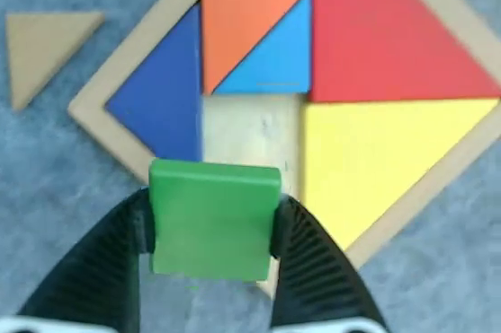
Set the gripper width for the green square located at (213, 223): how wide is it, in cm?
3.5 cm.
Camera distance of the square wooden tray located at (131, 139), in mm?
147 mm.
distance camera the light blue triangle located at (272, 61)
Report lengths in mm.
140 mm.
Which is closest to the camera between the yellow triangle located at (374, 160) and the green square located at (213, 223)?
The green square.
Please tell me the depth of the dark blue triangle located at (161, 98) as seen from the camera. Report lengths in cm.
14.4 cm.
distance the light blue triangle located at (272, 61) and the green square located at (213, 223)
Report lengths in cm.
5.9 cm.
